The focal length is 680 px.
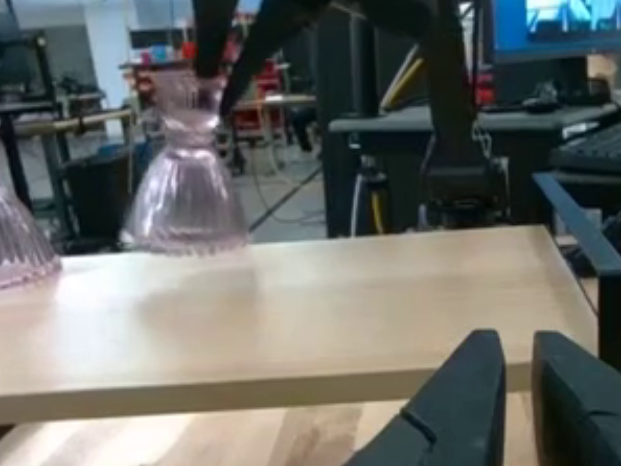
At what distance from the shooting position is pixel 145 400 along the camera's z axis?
0.27 metres

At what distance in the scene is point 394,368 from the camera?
261mm

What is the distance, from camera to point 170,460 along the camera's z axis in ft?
1.76

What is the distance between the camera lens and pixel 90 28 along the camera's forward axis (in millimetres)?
4338

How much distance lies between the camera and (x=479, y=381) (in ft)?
0.27

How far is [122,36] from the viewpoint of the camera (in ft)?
14.19

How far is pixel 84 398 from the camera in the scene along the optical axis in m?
0.28

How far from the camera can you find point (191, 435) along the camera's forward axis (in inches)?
22.22
